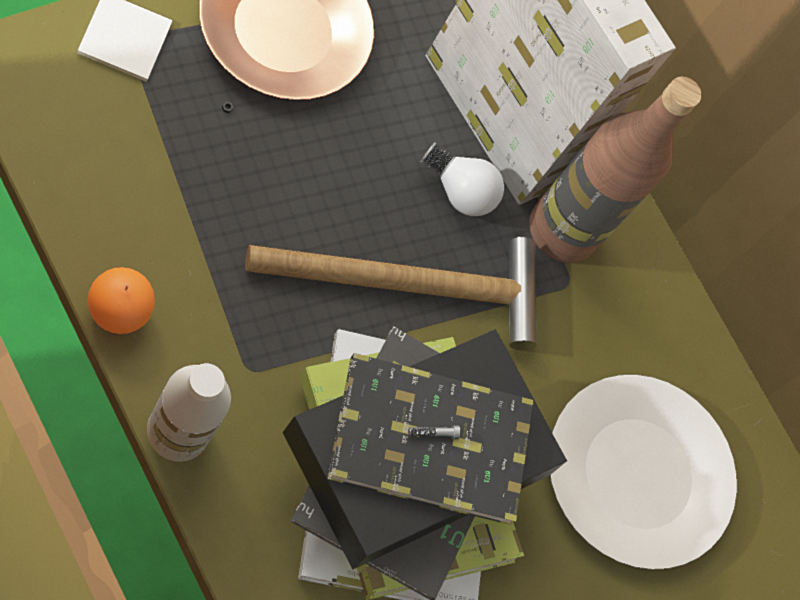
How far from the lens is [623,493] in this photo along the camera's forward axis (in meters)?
1.862

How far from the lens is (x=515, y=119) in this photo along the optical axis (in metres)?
1.889

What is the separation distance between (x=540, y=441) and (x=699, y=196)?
73.7 centimetres

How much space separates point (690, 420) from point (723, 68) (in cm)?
53.8

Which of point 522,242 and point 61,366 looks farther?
point 61,366

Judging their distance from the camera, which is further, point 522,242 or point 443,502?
point 522,242

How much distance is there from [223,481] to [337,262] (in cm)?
24.2

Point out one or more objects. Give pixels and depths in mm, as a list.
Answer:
- book [431,462]: 1699 mm
- plate [644,472]: 1877 mm

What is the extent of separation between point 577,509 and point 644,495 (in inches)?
3.06

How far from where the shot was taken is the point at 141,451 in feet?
5.738

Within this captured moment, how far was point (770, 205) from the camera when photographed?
2275 millimetres

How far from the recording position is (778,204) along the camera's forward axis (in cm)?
226.1

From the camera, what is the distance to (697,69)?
2.304 meters

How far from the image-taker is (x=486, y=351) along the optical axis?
5.806 feet

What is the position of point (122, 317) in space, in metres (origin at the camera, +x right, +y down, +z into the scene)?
(-0.251, 0.016, 1.739)

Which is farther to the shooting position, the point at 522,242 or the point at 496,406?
the point at 522,242

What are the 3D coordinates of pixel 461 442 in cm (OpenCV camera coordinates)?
(5.5, 12.7, 171.4)

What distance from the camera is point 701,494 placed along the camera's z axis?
188.1 cm
